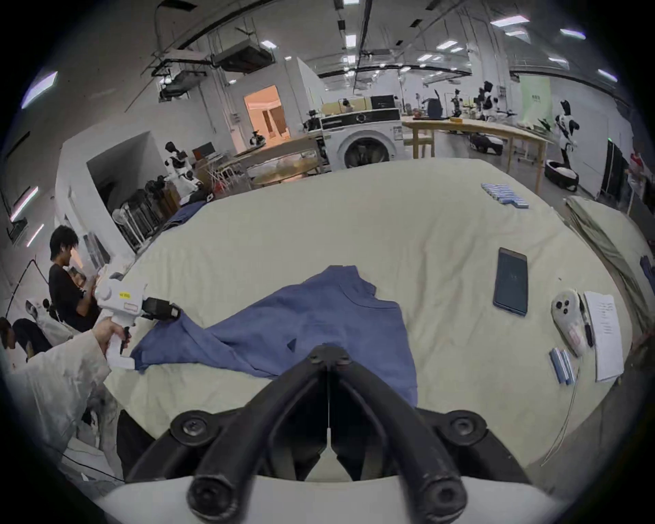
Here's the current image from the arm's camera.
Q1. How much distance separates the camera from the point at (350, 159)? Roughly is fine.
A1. ~139 centimetres

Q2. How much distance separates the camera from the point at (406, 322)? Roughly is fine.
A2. ~29 centimetres

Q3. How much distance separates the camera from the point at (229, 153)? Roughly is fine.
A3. ~485 centimetres

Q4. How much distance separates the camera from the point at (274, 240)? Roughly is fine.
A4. ~56 centimetres

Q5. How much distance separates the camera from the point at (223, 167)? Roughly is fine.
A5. ~148 centimetres

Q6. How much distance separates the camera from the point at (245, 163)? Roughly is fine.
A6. ~153 centimetres

